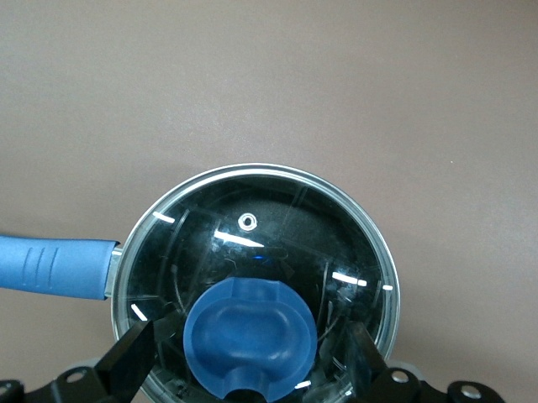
Prompt: If the pot handle were pushed straight toward the lid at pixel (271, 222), which way would it move from the camera's view, right or left?
A) left
B) right
Response: B)

Prompt: In normalised coordinates running from -1 at the right edge to +1 at the left edge, is the pot handle's horizontal coordinate positive or negative?
A) negative
B) positive
Response: B)

